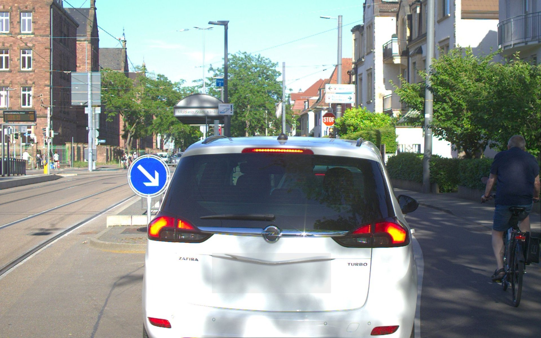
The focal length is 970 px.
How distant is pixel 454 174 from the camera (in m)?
34.1

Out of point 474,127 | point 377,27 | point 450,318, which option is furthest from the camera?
point 377,27

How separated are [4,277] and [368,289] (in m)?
7.34

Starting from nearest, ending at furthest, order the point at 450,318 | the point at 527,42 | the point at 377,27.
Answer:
the point at 450,318
the point at 527,42
the point at 377,27

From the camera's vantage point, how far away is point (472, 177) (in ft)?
99.2

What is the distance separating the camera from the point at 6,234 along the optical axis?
58.6 ft

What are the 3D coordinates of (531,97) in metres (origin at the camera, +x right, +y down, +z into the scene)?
(7.75, -1.99, 28.50)

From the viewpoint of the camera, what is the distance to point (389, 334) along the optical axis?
5751 mm

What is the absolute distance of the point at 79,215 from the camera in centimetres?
2283

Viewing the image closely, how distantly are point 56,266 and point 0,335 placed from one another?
481 cm

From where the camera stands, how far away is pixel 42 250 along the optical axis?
1501 cm

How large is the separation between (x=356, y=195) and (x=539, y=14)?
1304 inches

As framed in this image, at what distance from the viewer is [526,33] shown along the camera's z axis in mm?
38567

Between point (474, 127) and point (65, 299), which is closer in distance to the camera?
point (65, 299)

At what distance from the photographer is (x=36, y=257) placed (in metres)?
14.0

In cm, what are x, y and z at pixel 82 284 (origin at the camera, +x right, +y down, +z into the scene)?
(-214, 136, 1113)

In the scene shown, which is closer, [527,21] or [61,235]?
[61,235]

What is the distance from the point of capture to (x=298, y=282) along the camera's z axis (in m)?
5.86

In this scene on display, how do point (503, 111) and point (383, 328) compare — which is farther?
point (503, 111)

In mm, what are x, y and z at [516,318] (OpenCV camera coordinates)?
(2428, 1484, 9452)

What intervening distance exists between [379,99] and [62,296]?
59.3m

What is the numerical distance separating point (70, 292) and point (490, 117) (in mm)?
22172

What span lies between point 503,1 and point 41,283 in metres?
42.3
